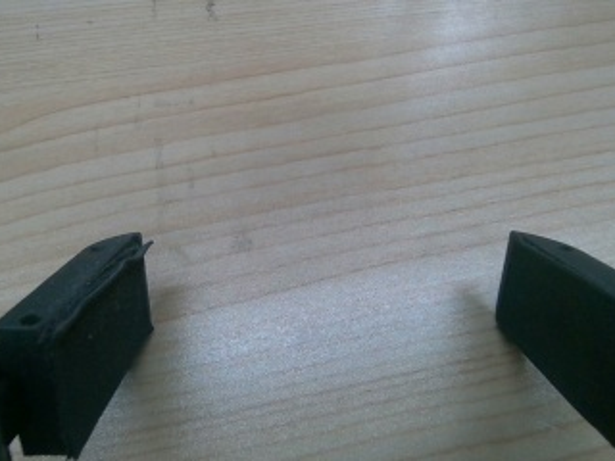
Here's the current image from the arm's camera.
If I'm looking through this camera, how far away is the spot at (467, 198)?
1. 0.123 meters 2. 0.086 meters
1
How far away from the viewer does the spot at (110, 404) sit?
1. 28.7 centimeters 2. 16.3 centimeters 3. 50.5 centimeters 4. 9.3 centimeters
4
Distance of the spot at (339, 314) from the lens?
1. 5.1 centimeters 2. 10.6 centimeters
2
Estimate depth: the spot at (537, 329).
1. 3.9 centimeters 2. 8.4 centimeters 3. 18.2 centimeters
2
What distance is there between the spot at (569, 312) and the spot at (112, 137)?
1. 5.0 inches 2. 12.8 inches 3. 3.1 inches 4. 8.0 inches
1
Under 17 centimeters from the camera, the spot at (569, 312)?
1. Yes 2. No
1
